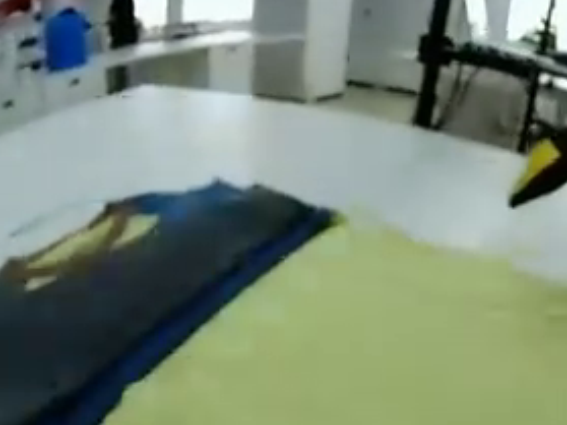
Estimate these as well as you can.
- depth of the spot at pixel [163, 116]: 75.6 centimetres
- Distance (the spot at pixel [163, 116], the folded garment at pixel [110, 312]): 55.7 centimetres
- deeper of the folded garment at pixel [110, 312] and the yellow template at pixel [383, 413]: the folded garment
- the spot at pixel [326, 3] range from camera: 406.7 centimetres
- deeper object, the spot at pixel [175, 423] vs the spot at pixel [462, 49]: the spot at pixel [462, 49]
- distance the spot at pixel [368, 35] to the yellow template at pixel [383, 413]: 512.6 centimetres
- the spot at pixel [92, 273] distance to camera: 30.6 centimetres
